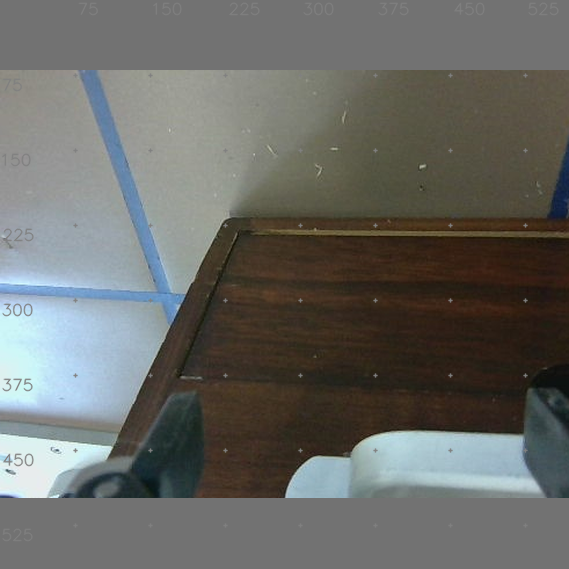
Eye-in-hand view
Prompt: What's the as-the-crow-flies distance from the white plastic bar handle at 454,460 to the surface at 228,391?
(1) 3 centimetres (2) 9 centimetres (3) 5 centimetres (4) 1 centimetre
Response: 2

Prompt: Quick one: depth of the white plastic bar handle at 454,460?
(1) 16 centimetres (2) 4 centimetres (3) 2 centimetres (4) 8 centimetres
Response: 1

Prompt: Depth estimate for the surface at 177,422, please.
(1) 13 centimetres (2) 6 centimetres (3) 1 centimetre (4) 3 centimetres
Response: 1

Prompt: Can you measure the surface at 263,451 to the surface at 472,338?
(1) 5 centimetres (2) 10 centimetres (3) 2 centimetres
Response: 2

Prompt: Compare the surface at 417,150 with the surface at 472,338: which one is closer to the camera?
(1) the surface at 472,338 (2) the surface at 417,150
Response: 1

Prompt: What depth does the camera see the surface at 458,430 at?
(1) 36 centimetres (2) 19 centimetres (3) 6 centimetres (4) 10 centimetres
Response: 2

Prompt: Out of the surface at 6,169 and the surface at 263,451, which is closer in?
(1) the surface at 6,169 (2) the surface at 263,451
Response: 2

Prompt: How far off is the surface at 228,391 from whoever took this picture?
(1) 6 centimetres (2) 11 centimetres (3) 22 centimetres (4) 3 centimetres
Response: 3

